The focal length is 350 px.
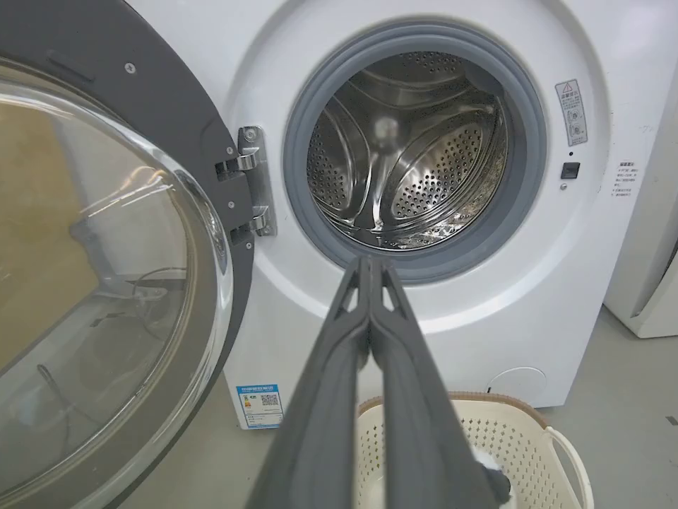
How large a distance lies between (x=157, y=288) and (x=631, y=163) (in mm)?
563

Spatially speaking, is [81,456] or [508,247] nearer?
[81,456]

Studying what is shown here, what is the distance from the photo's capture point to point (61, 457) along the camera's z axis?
0.307 meters

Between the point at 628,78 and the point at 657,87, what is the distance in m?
0.042

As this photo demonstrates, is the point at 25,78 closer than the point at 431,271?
Yes

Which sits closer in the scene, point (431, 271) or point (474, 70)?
point (474, 70)

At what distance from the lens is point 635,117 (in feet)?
1.211

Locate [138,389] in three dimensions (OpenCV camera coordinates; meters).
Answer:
(-0.188, 0.127, 0.346)

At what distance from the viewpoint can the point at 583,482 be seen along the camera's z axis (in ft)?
1.223

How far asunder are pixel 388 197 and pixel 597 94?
505 millimetres

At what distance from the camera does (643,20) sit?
0.322 m

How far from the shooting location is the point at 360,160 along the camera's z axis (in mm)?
796

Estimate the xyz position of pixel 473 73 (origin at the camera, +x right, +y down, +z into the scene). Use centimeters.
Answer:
(16.2, -22.0, 39.7)

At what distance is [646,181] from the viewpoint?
694 millimetres

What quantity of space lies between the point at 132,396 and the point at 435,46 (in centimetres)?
47.1

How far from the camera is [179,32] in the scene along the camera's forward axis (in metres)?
0.361

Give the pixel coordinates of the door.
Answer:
(70, 282)

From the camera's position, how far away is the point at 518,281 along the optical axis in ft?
1.649
